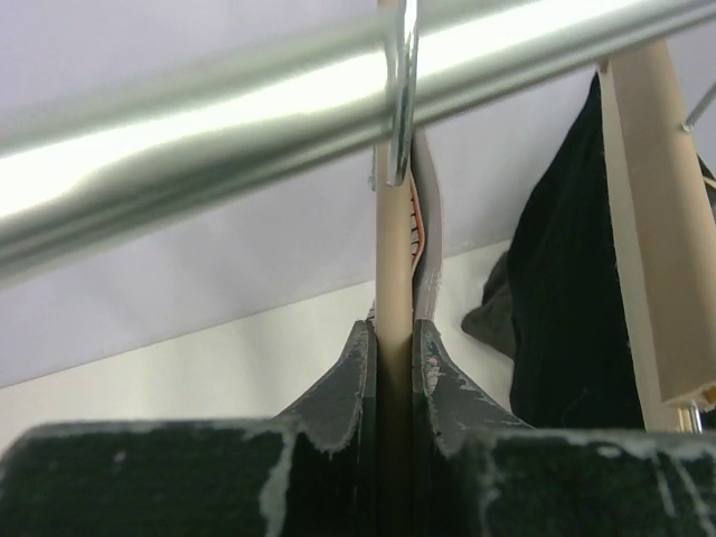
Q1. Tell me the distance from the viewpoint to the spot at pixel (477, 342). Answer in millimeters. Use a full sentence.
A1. From the lens, the spot at pixel (477, 342) is about 627 mm away.

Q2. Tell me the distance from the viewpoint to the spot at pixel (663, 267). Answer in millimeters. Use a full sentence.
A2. From the lens, the spot at pixel (663, 267) is about 148 mm away.

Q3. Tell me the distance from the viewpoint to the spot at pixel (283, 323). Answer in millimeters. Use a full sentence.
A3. From the lens, the spot at pixel (283, 323) is about 653 mm away.

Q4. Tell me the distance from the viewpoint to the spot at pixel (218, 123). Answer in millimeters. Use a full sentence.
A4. From the lens, the spot at pixel (218, 123) is about 92 mm away.

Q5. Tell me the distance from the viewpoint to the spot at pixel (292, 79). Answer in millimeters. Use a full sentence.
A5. From the lens, the spot at pixel (292, 79) is about 95 mm away.

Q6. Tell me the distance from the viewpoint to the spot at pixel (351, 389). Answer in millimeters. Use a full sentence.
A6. From the lens, the spot at pixel (351, 389) is about 91 mm away.

